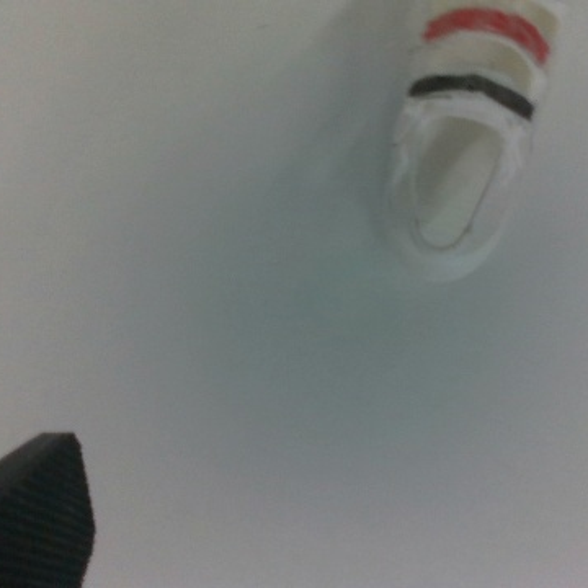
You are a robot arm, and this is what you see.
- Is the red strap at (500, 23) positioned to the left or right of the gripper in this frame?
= right
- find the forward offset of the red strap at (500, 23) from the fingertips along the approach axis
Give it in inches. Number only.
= 5.5
